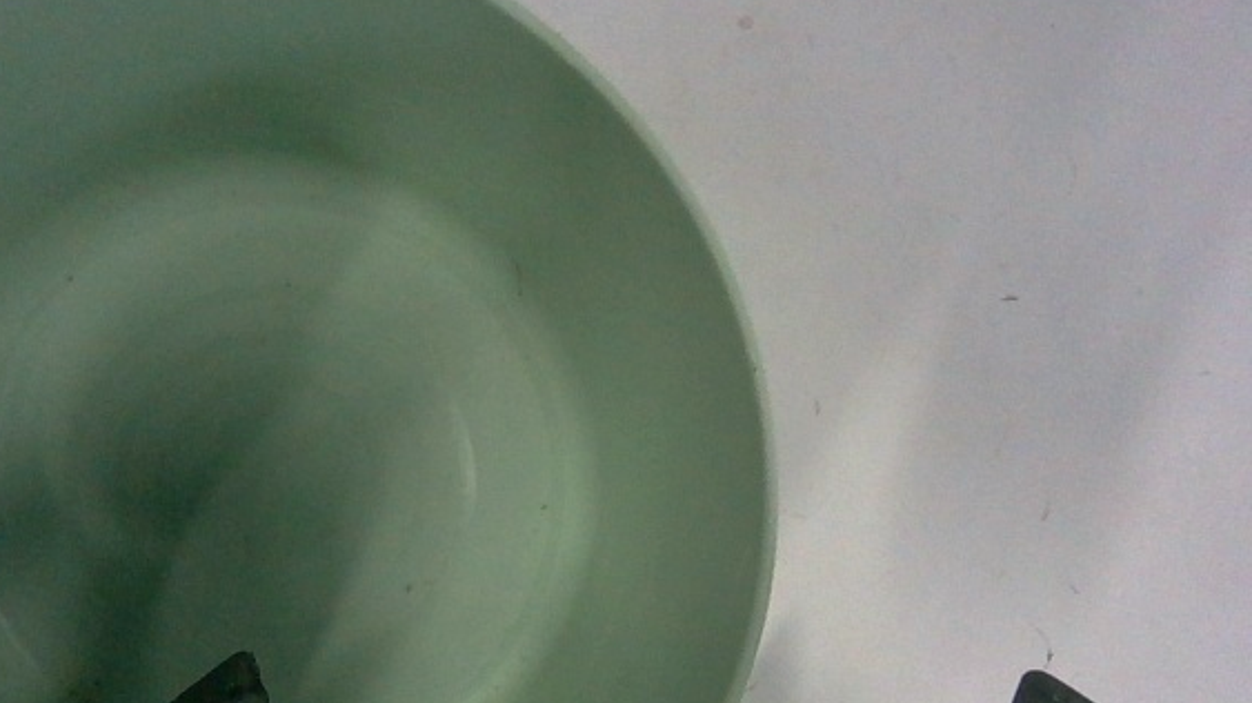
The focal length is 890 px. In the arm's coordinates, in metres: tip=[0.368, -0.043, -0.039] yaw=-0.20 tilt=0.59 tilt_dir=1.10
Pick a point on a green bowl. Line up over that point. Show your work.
Green bowl: pixel (285, 323)
Spot straight below the gripper: (588, 653)
Gap right in the image ≈ -0.044 m
Gap up in the image ≈ 0.047 m
Image right, in the arm's axes = (cos(yaw), sin(yaw)) = (cos(-0.20), sin(-0.20)) = (0.980, -0.199)
Image up, in the arm's axes = (-sin(yaw), cos(yaw)) = (0.199, 0.980)
Move = gap right * image right + gap up * image up = -0.044 * (0.980, -0.199) + 0.047 * (0.199, 0.980) = (-0.034, 0.055) m
New position = tip + move = (0.368, -0.043) + (-0.034, 0.055) = (0.334, 0.012) m
Length of the move = sqrt((-0.034)^2 + 0.055^2) = 0.065 m
Already lined up (within 0.02 m)? 0.065 >= 0.02, so no
